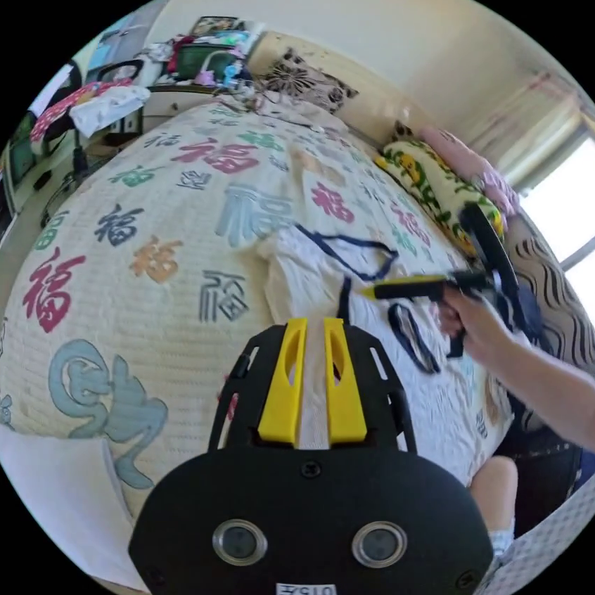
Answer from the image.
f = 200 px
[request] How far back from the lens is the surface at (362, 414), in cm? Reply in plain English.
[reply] Measured from the camera, the surface at (362, 414) is 6.1 cm away.
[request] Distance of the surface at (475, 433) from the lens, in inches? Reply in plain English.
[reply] The z-distance from the camera to the surface at (475, 433) is 11.2 in.
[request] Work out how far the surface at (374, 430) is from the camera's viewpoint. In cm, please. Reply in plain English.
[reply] The distance from the camera to the surface at (374, 430) is 5.5 cm.
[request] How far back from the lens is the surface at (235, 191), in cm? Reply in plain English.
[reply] The range from the camera to the surface at (235, 191) is 34.5 cm.
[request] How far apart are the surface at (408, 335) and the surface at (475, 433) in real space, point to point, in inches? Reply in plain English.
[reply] A straight line from the surface at (408, 335) to the surface at (475, 433) would be 14.0 in long.
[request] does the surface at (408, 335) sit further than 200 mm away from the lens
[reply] yes
